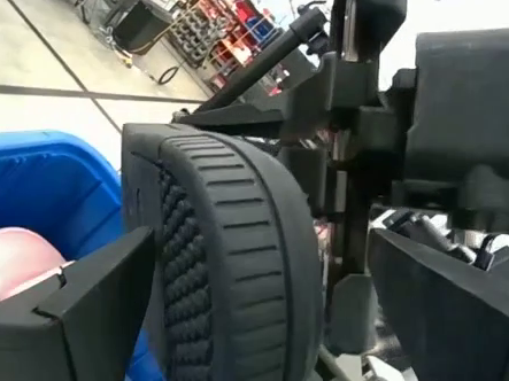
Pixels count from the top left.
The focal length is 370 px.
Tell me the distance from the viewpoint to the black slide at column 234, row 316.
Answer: 7.9 centimetres
